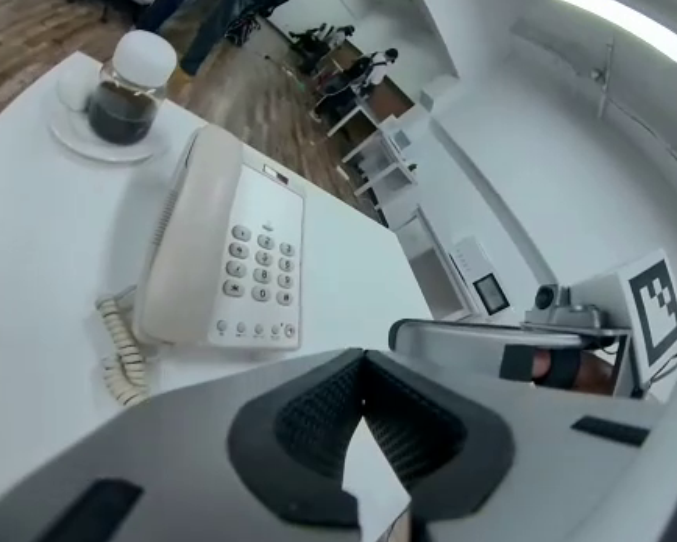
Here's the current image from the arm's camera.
the depth at the spot at pixel (445, 200) (metres)?
=> 2.58 meters
Give the depth of the spot at pixel (236, 60) relative to the camera. (in metres)
=> 2.11 meters
Checking: how far is the spot at pixel (386, 197) from my camera right now (metres)?
=> 3.19 meters
Where along the depth axis is the spot at pixel (425, 111), counting from the camera (metres)?
=> 2.82 meters
